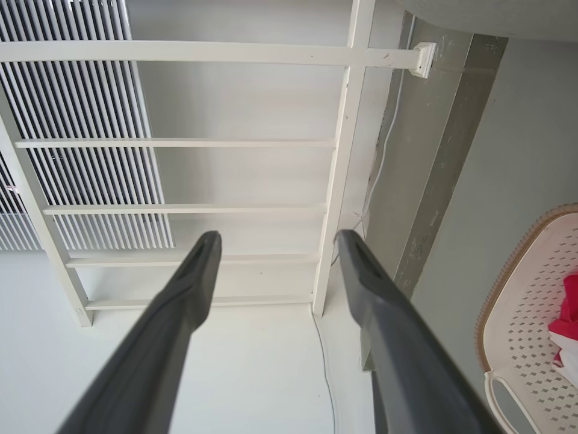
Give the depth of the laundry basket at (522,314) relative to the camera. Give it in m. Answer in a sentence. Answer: The laundry basket at (522,314) sits 0.418 m from the camera.
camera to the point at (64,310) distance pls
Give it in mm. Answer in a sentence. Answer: The point at (64,310) lies at roughly 981 mm from the camera.
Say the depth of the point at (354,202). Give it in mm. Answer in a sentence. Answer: The point at (354,202) sits 1095 mm from the camera.
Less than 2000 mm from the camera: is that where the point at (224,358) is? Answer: Yes
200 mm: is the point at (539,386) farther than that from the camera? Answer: Yes
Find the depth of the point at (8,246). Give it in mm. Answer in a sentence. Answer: The camera is separated from the point at (8,246) by 999 mm.
